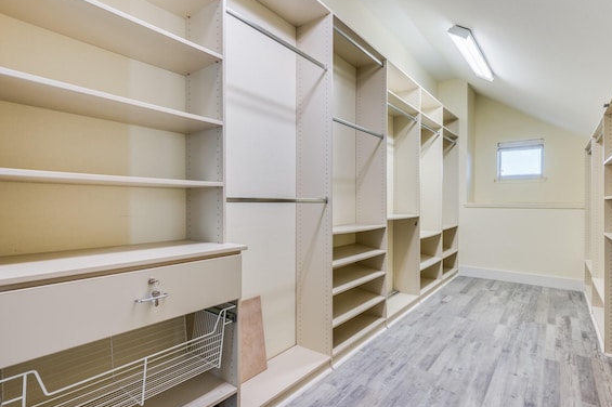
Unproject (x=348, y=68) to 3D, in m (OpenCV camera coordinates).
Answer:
(0.38, -1.20, 2.96)

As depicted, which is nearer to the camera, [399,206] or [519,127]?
[399,206]

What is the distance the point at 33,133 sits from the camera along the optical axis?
126 centimetres

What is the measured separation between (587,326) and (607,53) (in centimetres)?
234

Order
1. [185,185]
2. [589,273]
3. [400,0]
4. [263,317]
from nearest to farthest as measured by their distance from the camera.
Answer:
[185,185], [263,317], [400,0], [589,273]

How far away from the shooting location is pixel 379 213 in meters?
2.85

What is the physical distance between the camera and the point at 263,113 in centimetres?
216

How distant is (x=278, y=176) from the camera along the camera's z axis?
2.26m

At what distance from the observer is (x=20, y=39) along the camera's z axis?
1218mm

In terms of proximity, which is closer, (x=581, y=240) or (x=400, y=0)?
(x=400, y=0)

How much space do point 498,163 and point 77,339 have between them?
603 cm

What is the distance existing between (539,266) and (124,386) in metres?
5.00

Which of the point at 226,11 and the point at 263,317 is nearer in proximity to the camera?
the point at 226,11

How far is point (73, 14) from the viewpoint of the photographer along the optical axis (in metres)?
1.19

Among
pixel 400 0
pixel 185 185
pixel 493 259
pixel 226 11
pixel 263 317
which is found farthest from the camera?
pixel 493 259

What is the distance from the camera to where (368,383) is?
6.81 feet

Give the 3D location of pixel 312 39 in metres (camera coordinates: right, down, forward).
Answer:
(0.05, -1.14, 2.33)

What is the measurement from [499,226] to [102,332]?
503 cm

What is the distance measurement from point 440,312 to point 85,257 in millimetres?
3221

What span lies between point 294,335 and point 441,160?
2.98m

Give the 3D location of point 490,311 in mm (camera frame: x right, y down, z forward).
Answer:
(1917, 1122, 3416)

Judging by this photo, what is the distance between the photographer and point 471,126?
537 centimetres

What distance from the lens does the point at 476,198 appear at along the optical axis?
18.5 feet
